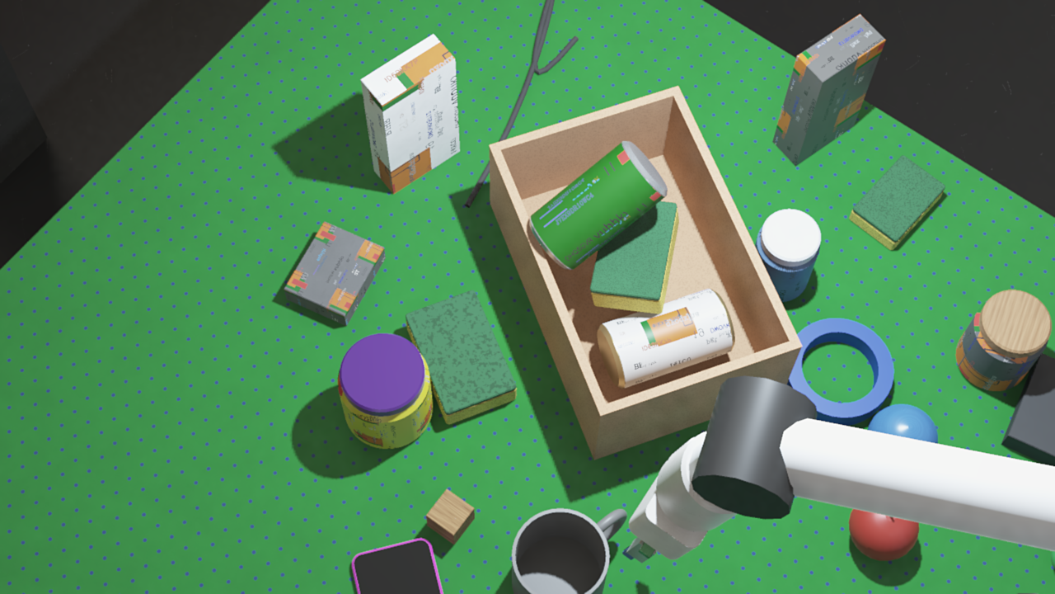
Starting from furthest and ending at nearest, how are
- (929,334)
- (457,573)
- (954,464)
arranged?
(929,334) → (457,573) → (954,464)

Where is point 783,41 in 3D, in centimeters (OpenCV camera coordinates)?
(44.7, -44.5, 285.6)

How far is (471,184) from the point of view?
5.630ft

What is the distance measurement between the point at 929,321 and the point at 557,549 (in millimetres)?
448

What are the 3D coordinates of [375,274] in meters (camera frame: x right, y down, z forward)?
(-0.155, -0.023, 1.666)

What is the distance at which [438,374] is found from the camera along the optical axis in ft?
5.214

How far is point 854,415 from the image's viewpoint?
5.201ft

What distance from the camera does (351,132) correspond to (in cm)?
174.1

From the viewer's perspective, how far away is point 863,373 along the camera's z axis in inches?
64.18

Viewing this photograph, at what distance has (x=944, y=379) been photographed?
5.342 ft

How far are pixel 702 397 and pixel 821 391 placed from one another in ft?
0.498

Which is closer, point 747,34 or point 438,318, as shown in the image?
point 438,318

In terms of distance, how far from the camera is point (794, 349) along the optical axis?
4.957 feet

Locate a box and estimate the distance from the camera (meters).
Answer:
(827, 89), 1.606 meters

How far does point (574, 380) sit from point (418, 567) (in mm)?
228

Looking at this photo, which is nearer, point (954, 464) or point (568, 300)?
point (954, 464)

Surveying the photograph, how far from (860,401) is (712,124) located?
0.350 metres

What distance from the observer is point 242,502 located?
1566mm

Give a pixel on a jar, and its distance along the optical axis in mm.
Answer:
(789,251), 1580 mm
